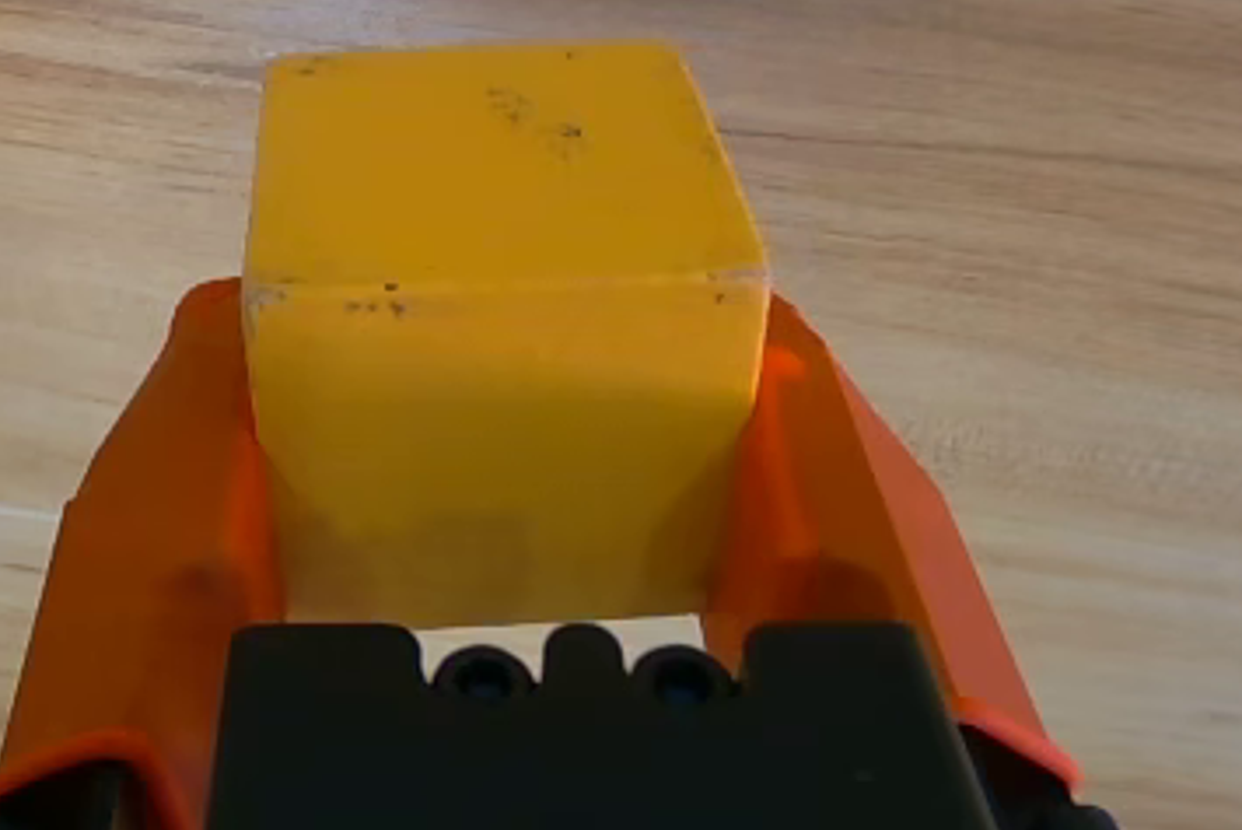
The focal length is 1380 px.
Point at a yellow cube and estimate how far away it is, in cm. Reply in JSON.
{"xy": [509, 274], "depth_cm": 11.1}
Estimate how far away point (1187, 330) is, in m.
0.224
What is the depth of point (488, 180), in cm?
12.1
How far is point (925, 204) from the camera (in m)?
0.216
